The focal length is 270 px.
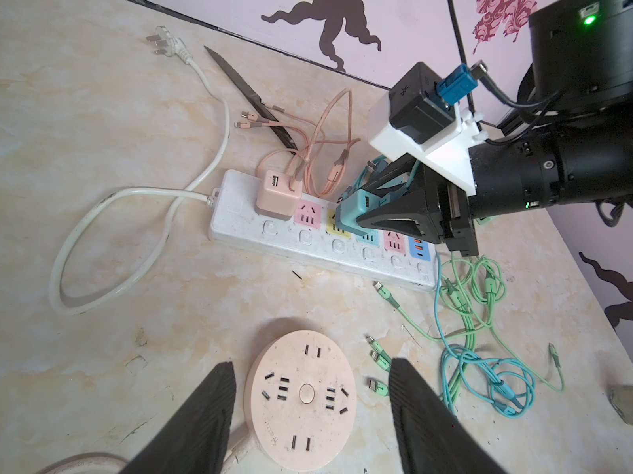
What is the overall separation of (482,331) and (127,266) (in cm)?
46.2

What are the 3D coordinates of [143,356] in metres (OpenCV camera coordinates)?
(-0.148, 0.095, 0.225)

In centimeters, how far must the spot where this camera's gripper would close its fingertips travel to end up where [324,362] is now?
17.4

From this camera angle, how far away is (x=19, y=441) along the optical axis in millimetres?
180

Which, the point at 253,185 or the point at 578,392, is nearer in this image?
the point at 253,185

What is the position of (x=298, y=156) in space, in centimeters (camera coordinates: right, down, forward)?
(-2.7, -11.3, 39.0)

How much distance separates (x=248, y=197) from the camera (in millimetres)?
294

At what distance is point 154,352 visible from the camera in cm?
22.9

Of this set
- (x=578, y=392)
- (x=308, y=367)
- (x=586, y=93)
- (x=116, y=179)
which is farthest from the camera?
(x=578, y=392)

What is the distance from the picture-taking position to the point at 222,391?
8.5 centimetres

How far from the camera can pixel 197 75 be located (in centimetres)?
37.4

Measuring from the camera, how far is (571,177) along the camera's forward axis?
182 mm

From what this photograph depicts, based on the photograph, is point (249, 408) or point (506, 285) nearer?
point (249, 408)

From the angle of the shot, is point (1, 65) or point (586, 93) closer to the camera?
point (586, 93)

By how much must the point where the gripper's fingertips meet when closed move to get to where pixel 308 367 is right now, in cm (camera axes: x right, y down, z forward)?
(-0.5, 6.6, 15.3)

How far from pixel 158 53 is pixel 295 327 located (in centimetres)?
39.6

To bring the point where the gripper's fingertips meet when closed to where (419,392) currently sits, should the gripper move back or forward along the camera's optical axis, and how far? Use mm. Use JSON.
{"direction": "back", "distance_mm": 19}

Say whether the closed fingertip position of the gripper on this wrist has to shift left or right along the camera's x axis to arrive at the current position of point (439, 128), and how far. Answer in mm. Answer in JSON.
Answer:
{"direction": "right", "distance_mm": 78}

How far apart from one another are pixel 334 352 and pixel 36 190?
0.315m

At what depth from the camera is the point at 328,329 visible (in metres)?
0.304

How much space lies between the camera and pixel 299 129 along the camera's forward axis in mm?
400

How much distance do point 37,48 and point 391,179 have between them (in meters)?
0.425

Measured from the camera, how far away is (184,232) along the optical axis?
0.279 metres

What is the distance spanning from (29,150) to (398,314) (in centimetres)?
43.5

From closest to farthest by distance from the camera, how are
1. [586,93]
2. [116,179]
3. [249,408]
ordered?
[586,93]
[249,408]
[116,179]

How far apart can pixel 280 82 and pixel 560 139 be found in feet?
1.293

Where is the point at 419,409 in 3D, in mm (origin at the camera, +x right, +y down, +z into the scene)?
(27, 43, 73)
